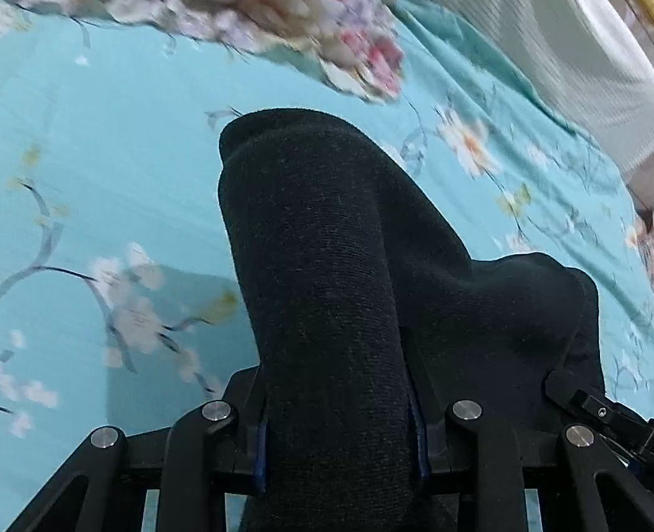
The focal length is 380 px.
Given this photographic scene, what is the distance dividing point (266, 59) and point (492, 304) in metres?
0.300

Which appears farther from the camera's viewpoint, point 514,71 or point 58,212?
point 514,71

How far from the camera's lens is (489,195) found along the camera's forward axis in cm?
43.1

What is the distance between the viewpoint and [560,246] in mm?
455

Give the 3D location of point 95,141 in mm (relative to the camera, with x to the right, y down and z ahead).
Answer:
(-152, -78, 206)

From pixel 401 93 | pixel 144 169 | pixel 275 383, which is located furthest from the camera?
pixel 401 93

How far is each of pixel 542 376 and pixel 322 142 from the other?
161 millimetres

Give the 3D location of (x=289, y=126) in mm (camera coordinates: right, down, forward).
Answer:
(-13, -48, 126)

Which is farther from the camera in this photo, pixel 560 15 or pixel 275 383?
pixel 560 15

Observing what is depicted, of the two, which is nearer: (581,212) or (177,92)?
(177,92)

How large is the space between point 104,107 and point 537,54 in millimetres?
679

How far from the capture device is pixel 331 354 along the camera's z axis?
3.63 inches

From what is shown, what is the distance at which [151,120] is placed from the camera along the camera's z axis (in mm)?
236

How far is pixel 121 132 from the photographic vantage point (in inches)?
8.62

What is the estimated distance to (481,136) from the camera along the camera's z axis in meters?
0.474

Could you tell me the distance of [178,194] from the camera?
22.5cm

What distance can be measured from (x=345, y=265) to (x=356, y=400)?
3.8 cm

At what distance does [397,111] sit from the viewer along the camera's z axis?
40.3 cm

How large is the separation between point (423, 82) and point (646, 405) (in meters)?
0.575

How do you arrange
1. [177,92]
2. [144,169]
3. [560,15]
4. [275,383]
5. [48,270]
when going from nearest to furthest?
[275,383] → [48,270] → [144,169] → [177,92] → [560,15]

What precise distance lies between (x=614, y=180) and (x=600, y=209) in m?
0.160

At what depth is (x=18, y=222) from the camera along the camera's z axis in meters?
0.159

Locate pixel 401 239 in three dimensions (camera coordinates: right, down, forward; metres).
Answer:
(0.028, -0.010, 0.144)
